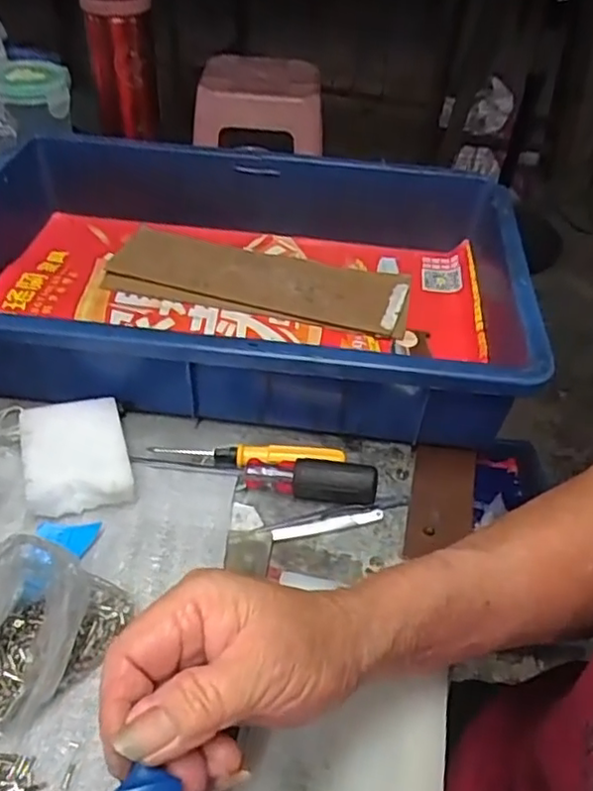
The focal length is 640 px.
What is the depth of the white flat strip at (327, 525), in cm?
37.9
